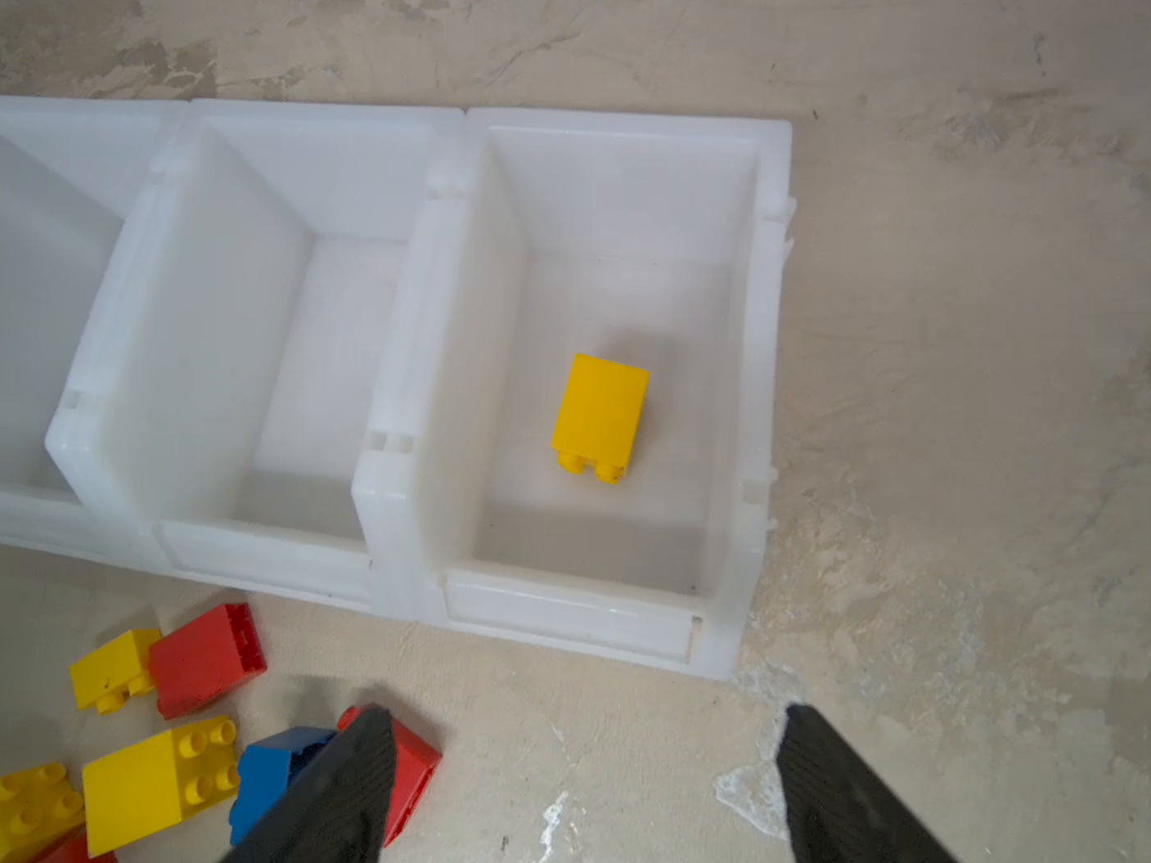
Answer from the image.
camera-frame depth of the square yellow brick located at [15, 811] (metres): 0.22
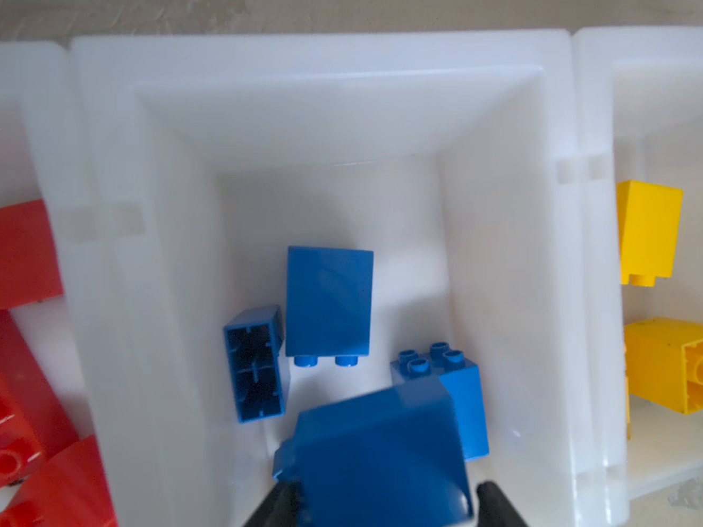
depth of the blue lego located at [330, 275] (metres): 0.13
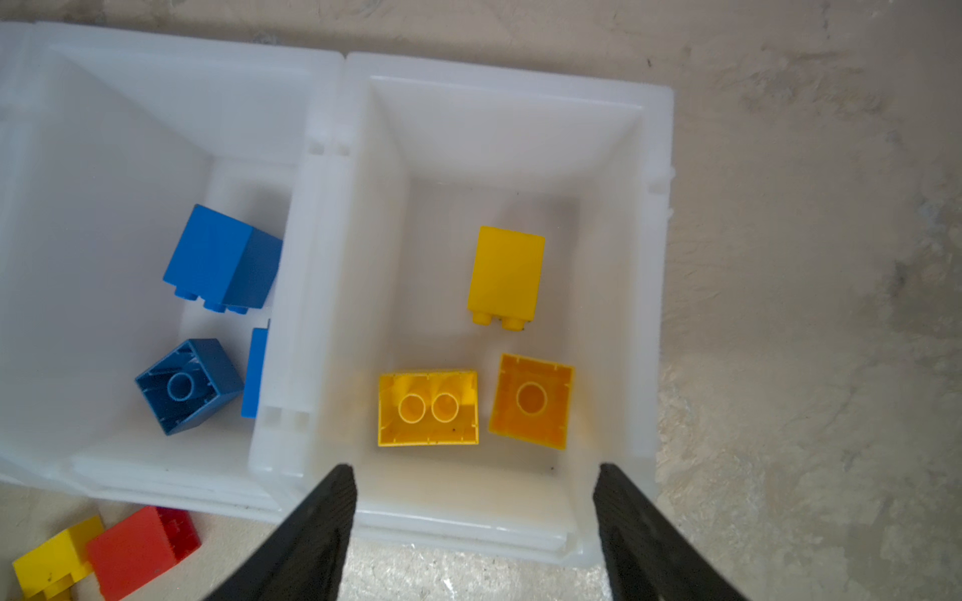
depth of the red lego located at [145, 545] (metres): 0.17
